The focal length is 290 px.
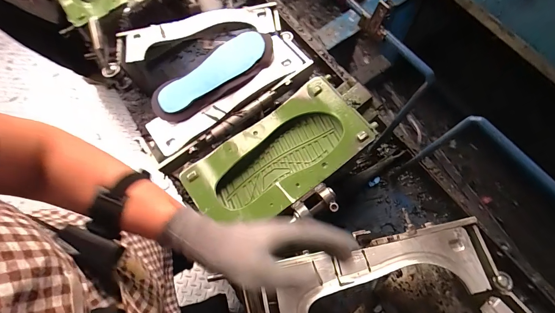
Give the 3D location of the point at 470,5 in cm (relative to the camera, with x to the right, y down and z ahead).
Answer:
(59.6, -46.7, 90.0)

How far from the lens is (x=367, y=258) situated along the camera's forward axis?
0.470m

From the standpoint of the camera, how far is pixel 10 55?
169.0 centimetres

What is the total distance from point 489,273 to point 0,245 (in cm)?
62.4

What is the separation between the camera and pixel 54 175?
323mm

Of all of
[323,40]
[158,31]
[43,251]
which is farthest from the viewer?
[323,40]

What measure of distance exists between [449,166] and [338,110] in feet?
3.563

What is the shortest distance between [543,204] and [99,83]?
7.054 feet

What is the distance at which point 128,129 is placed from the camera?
152.9 cm

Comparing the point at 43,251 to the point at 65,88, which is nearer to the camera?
the point at 43,251

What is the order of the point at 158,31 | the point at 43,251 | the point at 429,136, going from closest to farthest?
1. the point at 43,251
2. the point at 158,31
3. the point at 429,136

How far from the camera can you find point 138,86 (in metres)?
0.750

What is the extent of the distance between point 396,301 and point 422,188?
0.246m

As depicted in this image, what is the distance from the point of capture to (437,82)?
124.3 cm

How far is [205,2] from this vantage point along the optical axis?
34.26 inches

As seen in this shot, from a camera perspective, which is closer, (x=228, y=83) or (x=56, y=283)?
(x=56, y=283)

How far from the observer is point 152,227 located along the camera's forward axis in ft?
1.073

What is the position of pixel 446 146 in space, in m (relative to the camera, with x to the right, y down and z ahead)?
(0.775, -0.044, 1.333)

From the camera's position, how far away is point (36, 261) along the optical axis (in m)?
0.222

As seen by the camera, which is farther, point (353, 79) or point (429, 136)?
point (429, 136)

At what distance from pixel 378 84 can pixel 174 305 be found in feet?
4.541

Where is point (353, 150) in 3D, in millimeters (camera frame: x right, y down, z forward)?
(136, -11, 525)

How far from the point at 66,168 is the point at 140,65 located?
47.6 centimetres
